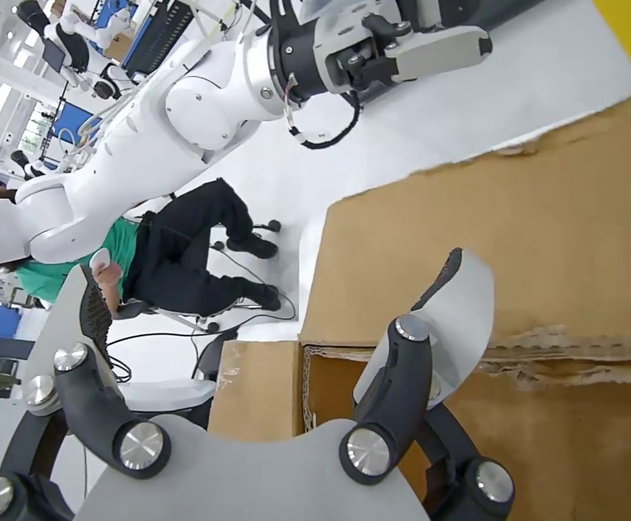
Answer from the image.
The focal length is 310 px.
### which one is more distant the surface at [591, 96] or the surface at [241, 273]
The surface at [241, 273], it's more distant.

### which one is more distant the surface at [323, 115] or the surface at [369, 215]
The surface at [323, 115], it's more distant.

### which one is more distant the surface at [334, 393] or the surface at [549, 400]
The surface at [549, 400], it's more distant.

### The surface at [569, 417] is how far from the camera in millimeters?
The surface at [569, 417] sits about 238 mm away.

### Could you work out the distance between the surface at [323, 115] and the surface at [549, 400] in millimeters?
1558 mm

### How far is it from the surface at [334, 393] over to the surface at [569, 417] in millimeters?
Somewhere around 171 mm.

